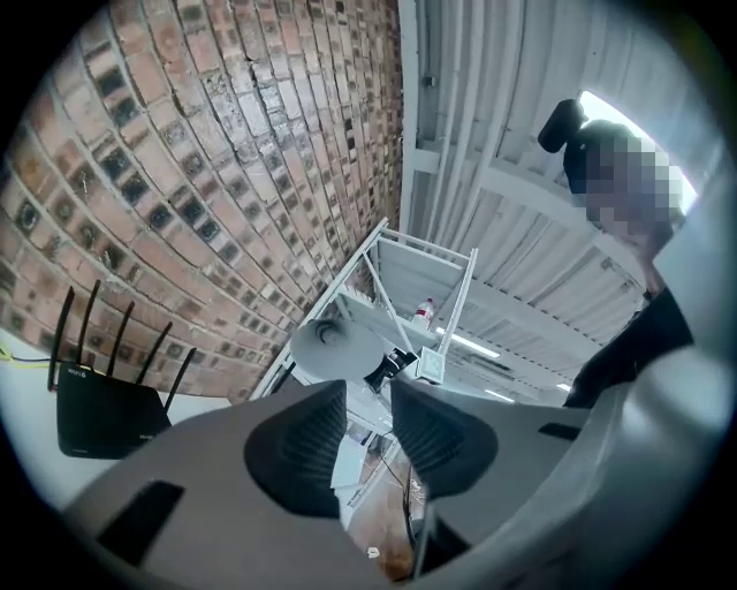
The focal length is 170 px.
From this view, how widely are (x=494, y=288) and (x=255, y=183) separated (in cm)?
305.2

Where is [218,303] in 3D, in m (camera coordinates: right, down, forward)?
(-0.437, 0.040, 0.425)

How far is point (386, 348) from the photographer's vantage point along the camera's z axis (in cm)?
36.0

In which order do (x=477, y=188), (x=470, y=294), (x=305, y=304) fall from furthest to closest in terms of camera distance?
(x=470, y=294) → (x=477, y=188) → (x=305, y=304)

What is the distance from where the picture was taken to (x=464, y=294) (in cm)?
79.7

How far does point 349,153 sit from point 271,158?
1.255ft

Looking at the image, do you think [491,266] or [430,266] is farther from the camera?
[491,266]

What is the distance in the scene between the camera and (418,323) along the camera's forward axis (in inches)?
43.47

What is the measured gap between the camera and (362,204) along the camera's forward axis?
2.958ft

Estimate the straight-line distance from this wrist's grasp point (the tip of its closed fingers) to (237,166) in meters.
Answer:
0.530

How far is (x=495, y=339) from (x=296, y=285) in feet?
14.074

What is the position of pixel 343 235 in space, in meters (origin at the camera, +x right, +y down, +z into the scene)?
(-0.116, -0.284, 0.881)

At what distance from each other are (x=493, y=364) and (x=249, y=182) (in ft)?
18.297

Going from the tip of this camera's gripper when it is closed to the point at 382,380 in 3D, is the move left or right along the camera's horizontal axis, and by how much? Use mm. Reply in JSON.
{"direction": "right", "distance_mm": 27}

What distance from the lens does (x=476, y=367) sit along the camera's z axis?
416.8 centimetres

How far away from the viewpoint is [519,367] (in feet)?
10.573

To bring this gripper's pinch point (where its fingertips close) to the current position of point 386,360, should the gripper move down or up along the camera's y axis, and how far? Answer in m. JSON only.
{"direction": "down", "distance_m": 0.096}

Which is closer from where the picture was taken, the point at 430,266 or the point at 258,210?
the point at 258,210

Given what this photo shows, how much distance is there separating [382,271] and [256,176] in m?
1.130

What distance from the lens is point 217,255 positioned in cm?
37.6

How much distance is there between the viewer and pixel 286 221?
0.538 metres

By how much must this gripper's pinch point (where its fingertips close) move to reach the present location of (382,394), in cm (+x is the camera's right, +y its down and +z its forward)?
(2.7, 16.2, 21.6)

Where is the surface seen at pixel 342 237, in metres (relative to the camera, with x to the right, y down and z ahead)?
(-0.121, -0.271, 0.877)

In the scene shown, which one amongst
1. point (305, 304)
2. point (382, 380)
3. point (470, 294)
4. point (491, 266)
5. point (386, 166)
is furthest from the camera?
point (470, 294)

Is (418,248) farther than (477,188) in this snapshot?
Yes

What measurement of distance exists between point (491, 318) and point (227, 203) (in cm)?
377.5

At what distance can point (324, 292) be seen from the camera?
932 millimetres
